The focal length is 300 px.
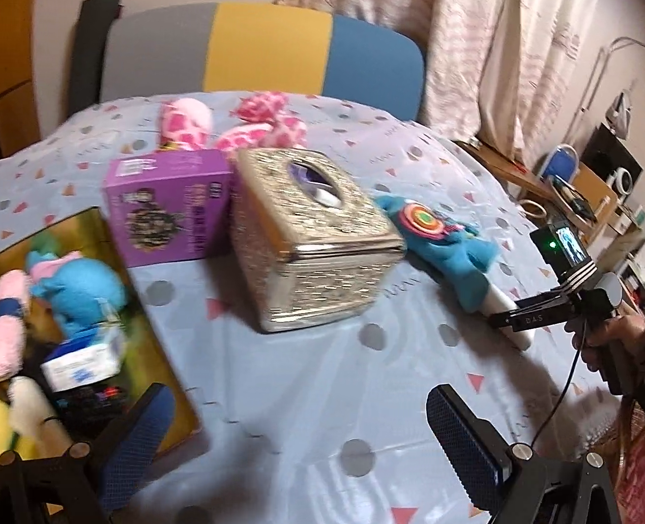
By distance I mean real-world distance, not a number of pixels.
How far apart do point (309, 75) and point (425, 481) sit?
1.027m

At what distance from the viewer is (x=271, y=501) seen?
0.155m

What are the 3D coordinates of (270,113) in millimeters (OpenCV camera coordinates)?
(-65, -199, 363)

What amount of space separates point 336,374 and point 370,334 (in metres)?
0.061

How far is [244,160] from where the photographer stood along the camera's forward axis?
0.271 meters

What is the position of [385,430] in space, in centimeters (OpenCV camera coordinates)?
(5.4, 13.5, 21.5)

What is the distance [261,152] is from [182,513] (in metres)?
0.319

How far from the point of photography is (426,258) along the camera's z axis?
390 millimetres

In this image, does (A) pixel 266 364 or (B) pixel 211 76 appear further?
(B) pixel 211 76

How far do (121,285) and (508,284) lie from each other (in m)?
0.532

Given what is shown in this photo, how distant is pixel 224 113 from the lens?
59.8 cm

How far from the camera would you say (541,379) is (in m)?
0.298

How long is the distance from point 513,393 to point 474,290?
0.446 ft

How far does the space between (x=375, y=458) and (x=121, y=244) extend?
0.297 metres

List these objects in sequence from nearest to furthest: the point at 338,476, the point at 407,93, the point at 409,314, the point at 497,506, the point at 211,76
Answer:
1. the point at 497,506
2. the point at 338,476
3. the point at 409,314
4. the point at 211,76
5. the point at 407,93

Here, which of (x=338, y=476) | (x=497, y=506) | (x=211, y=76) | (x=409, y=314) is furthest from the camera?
(x=211, y=76)

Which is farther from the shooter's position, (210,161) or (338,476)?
(210,161)

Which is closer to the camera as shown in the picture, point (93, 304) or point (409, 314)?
point (93, 304)

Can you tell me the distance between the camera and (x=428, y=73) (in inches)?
35.74

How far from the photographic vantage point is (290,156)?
0.292m

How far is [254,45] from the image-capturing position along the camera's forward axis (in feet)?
2.473

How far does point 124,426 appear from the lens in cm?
6.5

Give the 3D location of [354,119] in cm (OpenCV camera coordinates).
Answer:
(8.8, -37.7, 73.0)
